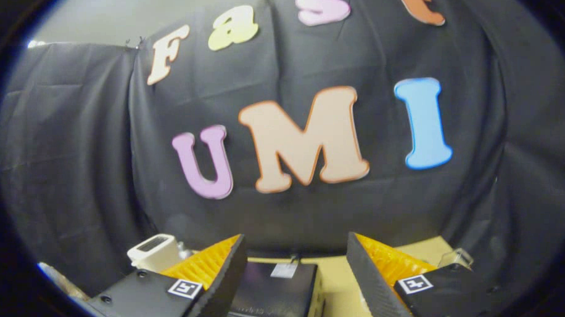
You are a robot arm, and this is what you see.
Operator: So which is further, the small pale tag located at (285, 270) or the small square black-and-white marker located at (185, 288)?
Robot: the small pale tag
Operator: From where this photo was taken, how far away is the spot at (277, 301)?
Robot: approximately 279 millimeters
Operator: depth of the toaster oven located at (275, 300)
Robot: approximately 282 millimeters
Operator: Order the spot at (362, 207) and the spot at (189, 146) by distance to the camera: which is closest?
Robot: the spot at (362, 207)
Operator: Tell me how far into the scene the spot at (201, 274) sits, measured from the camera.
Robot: approximately 84 millimeters
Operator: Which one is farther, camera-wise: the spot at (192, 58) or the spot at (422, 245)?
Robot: the spot at (192, 58)
